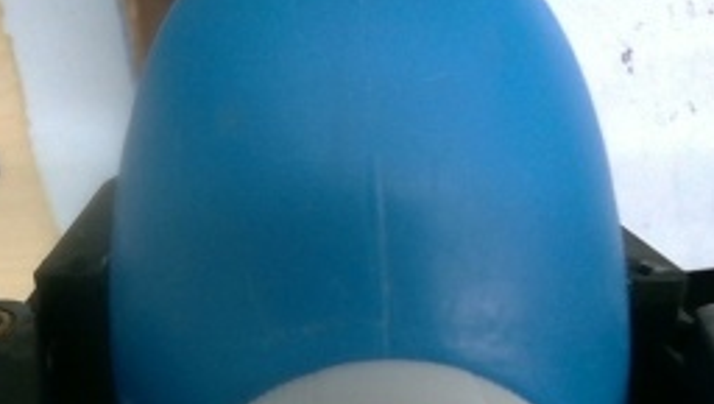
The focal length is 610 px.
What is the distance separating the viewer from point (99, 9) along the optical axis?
0.382 meters

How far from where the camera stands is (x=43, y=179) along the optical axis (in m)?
0.414

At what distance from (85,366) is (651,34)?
0.433 metres

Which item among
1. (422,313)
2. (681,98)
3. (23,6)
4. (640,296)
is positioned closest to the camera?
(422,313)

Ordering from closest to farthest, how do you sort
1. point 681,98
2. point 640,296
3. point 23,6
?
1. point 640,296
2. point 23,6
3. point 681,98

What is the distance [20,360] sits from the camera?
62 millimetres

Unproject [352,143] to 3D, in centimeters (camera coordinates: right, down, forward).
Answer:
(-0.1, -0.6, 6.6)

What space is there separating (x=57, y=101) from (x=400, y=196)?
15.86 inches

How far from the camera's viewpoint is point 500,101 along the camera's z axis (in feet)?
0.234

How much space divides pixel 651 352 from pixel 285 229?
54mm

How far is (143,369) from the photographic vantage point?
66mm

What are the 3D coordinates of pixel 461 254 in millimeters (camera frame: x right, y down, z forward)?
(11, 5, 65)

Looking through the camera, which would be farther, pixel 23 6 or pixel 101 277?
pixel 23 6

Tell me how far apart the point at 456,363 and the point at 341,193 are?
21 mm

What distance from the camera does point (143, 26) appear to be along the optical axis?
246 millimetres

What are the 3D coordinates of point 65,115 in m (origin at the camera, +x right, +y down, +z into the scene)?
(-0.206, -0.061, 0.401)

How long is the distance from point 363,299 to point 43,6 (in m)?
0.407

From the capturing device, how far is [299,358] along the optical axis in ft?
0.201

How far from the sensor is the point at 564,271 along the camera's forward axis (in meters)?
0.071

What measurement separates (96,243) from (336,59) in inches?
1.64

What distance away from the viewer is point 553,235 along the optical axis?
71mm

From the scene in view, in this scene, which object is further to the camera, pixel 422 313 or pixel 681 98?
pixel 681 98
